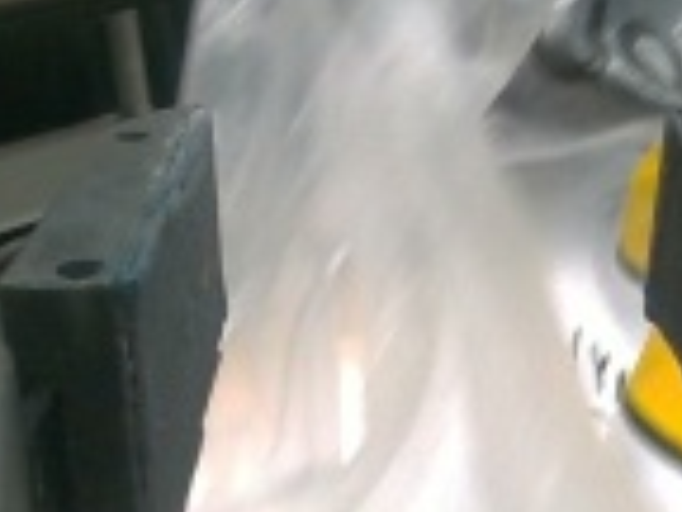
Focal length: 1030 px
[request] How far is the point at (97, 54) from me, looking through this camera? No need to be exact. Write numbers in words.
[reply] One hundred eighty-five centimetres
[request] How much further from the lens than the point at (7, 362) is the point at (68, 149)? No need to be exact. Write numbers in words.
[reply] One hundred seventy-seven centimetres
[request] Give me the depth of the point at (49, 78). No need to be exact. Write numbers in words.
[reply] One hundred eighty-two centimetres
[request] How far apart, point to point, are the point at (7, 362) and the point at (49, 78)? No need to be exact. Write numbers in words.
[reply] One hundred eighty-three centimetres
[request] Tell me which of the point at (101, 282) and the point at (16, 192) is more distant from the lens.
[reply] The point at (16, 192)
[request] what is distance between the point at (16, 192) and the point at (101, 282)
No need to be exact. Write numbers in words.
[reply] One hundred eighty-one centimetres
[request] Let me check the distance from the point at (68, 149) to the point at (97, 54). No need to be exact. Write numbers in words.
[reply] Eighteen centimetres
